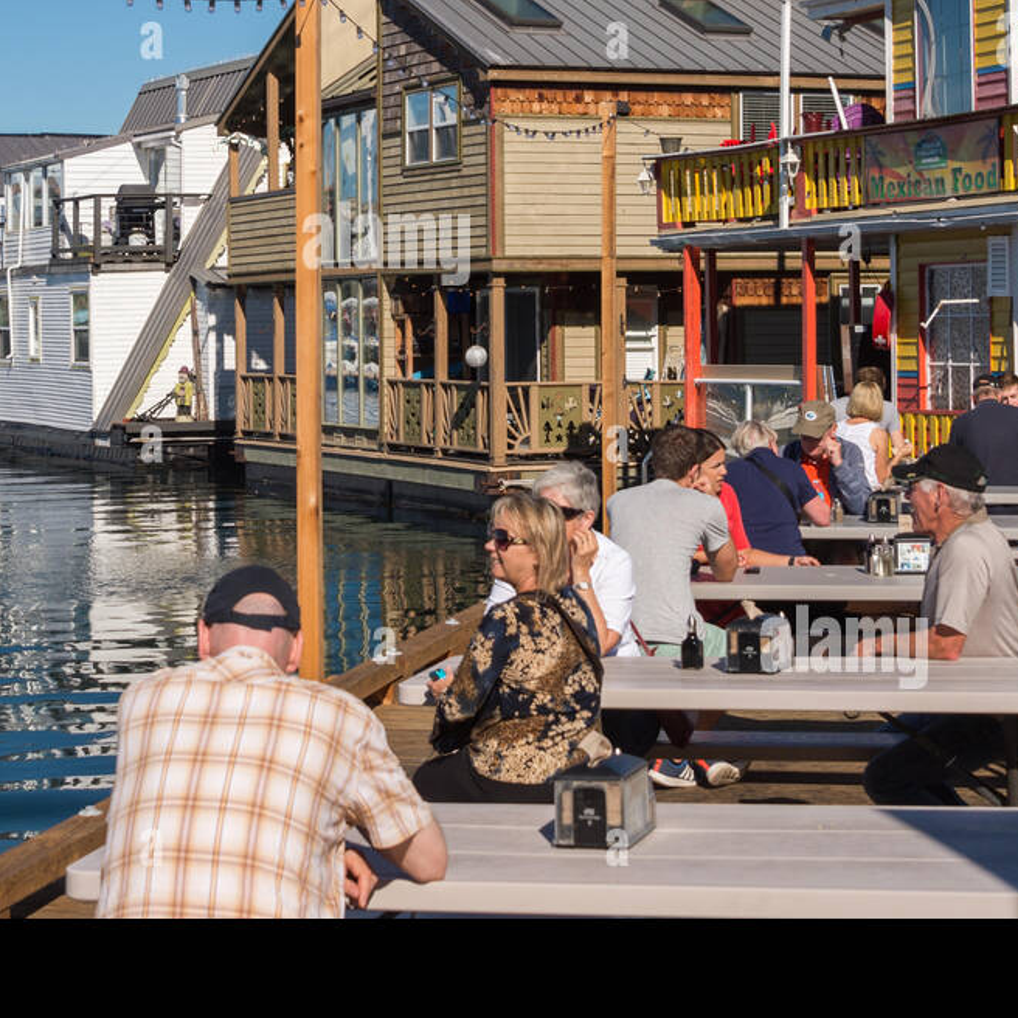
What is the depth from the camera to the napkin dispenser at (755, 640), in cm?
858.6
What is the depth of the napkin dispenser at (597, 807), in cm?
585.9
